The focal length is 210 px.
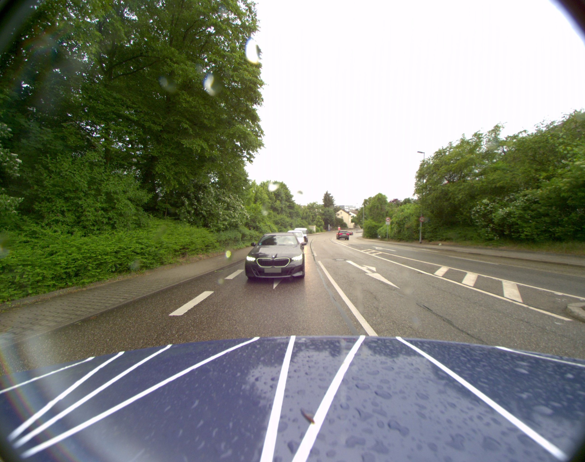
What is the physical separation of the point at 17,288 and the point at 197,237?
627cm

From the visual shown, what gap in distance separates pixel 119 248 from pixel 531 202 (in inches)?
808

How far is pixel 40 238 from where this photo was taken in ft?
16.8

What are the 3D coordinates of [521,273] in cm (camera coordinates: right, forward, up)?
(863, 779, -153)

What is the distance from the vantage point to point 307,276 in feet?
25.1

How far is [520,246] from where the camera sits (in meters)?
13.5

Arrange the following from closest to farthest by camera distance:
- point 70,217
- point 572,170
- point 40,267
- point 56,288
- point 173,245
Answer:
point 40,267 → point 56,288 → point 70,217 → point 173,245 → point 572,170

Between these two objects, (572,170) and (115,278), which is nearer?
(115,278)

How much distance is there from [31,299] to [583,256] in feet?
68.7

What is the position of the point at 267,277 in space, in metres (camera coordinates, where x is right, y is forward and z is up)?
(-0.75, 5.84, -1.27)

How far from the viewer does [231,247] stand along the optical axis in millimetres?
14431

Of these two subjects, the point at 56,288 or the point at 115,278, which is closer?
the point at 56,288

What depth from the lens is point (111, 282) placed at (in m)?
5.98

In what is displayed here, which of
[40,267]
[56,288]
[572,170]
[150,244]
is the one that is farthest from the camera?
[572,170]

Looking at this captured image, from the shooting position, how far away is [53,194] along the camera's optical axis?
216 inches

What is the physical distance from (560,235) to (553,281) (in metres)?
8.16

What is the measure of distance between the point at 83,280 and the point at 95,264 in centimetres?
45

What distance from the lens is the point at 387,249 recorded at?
17.8 metres

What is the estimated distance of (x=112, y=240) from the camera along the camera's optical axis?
6544mm

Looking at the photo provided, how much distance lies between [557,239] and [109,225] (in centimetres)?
2254

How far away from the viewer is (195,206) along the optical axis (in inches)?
476

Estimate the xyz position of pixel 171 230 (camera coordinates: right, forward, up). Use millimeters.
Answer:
(-5789, 9761, 122)

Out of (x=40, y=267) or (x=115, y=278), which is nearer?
(x=40, y=267)
